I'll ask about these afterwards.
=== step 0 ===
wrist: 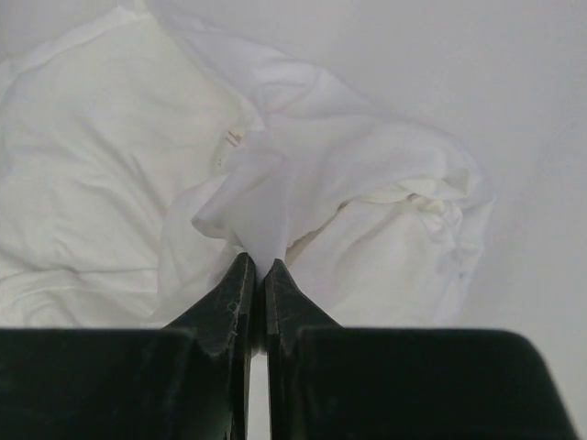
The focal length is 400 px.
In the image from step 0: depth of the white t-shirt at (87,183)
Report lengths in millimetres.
300

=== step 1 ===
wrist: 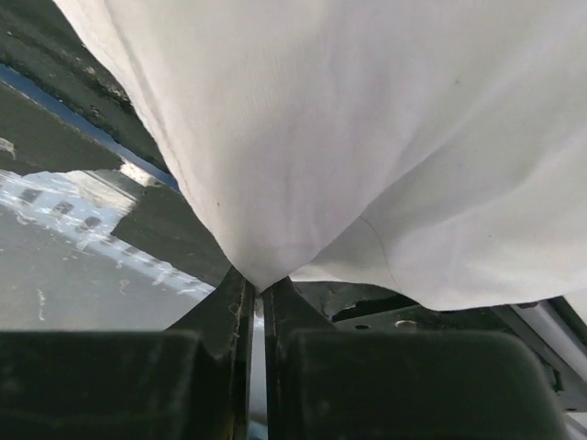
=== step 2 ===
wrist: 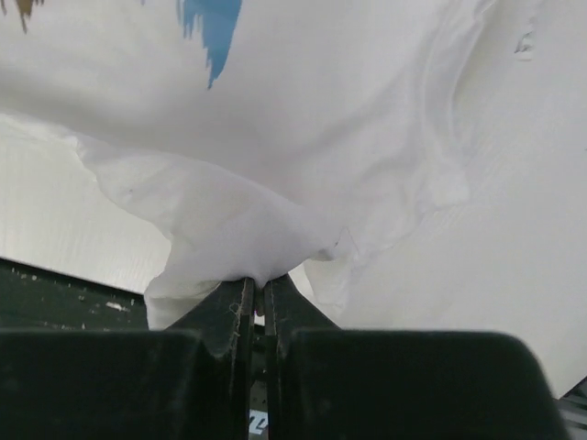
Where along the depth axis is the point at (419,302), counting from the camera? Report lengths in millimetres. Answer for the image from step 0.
294

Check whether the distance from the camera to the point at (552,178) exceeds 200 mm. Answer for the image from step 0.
yes

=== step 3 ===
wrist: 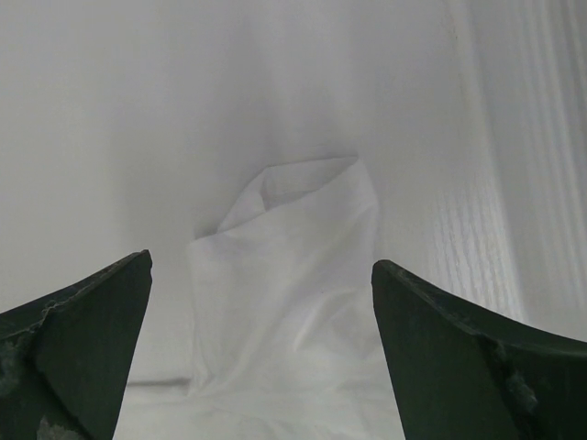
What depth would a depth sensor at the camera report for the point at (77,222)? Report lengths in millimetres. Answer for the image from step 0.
297

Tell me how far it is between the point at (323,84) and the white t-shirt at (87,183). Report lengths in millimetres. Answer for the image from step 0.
202

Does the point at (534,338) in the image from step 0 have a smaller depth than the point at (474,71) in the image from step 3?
no

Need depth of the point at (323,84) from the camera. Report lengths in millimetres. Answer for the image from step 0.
319

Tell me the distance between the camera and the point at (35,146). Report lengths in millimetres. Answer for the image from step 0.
299

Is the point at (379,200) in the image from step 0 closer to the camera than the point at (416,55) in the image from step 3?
no

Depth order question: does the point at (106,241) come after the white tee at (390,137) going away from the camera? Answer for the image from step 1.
yes

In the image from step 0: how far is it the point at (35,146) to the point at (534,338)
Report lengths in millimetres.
420

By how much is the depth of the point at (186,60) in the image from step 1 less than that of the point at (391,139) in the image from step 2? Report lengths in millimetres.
157

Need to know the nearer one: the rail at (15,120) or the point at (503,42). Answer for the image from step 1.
point at (503,42)

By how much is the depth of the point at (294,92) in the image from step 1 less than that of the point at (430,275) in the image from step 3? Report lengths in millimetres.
154

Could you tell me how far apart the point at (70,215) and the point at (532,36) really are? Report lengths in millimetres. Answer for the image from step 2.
292

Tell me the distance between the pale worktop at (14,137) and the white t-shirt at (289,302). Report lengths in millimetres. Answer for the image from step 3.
245

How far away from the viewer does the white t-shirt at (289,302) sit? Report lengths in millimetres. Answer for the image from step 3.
262

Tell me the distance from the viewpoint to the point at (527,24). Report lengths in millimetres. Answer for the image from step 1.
81

